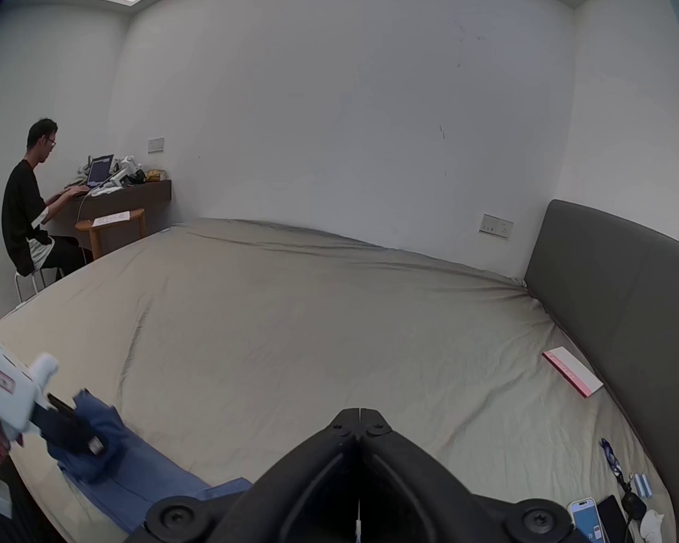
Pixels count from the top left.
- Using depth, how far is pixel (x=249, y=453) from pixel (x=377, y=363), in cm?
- About 33 cm, straight-line.
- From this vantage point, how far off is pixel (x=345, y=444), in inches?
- Roughly 3 in.
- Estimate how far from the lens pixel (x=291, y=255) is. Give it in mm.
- About 1093 mm.
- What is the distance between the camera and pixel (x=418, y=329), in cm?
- I'd estimate 70 cm.
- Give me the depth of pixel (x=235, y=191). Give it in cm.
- Roughly 146 cm from the viewpoint.
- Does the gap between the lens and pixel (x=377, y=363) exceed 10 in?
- yes
